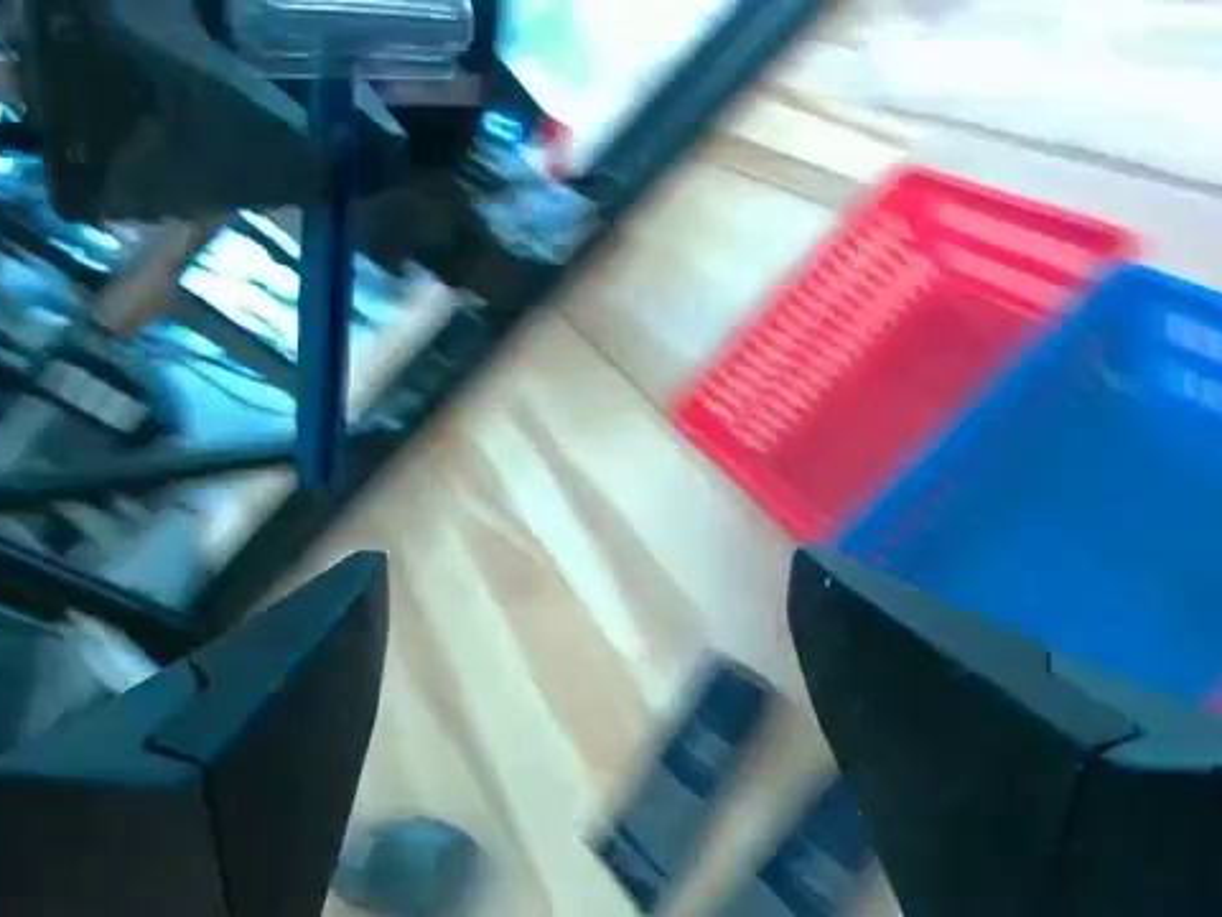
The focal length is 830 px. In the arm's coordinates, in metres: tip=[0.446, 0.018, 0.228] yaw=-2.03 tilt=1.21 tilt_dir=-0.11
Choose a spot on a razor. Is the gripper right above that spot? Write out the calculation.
Razor: pixel (322, 281)
Going straight down, the gripper lands at: (1104, 909)
Error right in the picture ≈ -0.043 m
Error up in the picture ≈ 0.076 m
Picture right, in the arm's axes = (cos(yaw), sin(yaw)) = (cos(-2.03), sin(-2.03)) = (-0.443, -0.896)
Picture up, in the arm's axes = (-sin(yaw), cos(yaw)) = (0.896, -0.443)
Move = error right * picture right + error up * picture up = -0.043 * (-0.443, -0.896) + 0.076 * (0.896, -0.443) = (0.087, 0.005) m
Goal = tip + move = (0.446, 0.018) + (0.087, 0.005) = (0.533, 0.023) m
Distance to move = sqrt(0.087^2 + 0.005^2) = 0.087 m
Lined up (within 0.02 m)? 0.087 >= 0.02, so no
